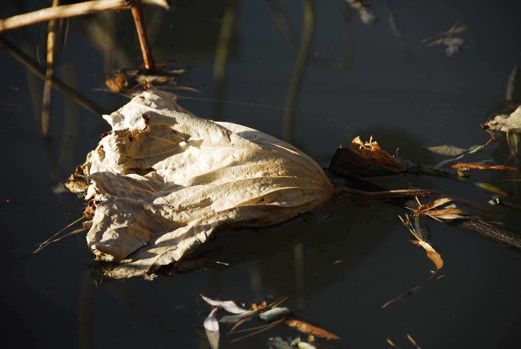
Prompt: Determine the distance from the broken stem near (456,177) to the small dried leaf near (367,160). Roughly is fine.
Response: 4 in

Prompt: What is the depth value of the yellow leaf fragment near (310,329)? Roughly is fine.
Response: 29 in

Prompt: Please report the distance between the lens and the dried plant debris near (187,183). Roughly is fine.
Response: 32 in

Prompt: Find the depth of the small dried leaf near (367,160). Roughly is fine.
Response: 35 in

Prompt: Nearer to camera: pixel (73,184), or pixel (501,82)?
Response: Pixel (73,184)

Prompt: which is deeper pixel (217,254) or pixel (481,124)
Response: Pixel (481,124)

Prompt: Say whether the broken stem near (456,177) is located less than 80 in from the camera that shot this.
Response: Yes

